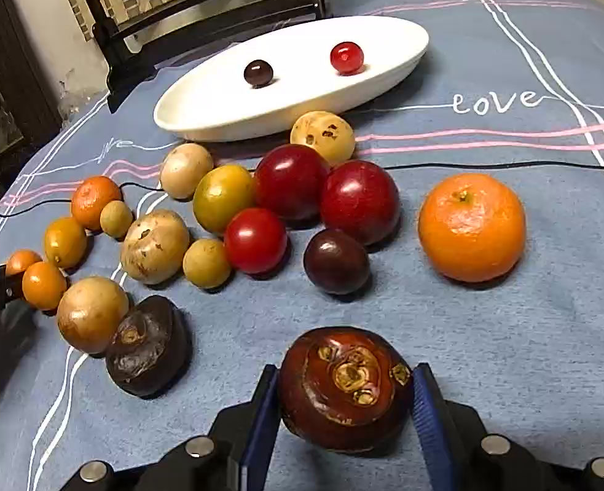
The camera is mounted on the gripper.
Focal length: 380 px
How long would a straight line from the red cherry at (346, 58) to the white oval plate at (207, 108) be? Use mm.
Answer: Around 143 millimetres.
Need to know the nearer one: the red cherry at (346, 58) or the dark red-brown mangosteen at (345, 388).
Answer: The dark red-brown mangosteen.
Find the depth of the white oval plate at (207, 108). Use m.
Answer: Around 0.350 metres.
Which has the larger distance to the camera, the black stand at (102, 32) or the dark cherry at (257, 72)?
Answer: The black stand.
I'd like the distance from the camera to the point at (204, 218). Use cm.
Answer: Around 20.4 centimetres.
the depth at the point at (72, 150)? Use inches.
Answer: Around 17.8 inches.
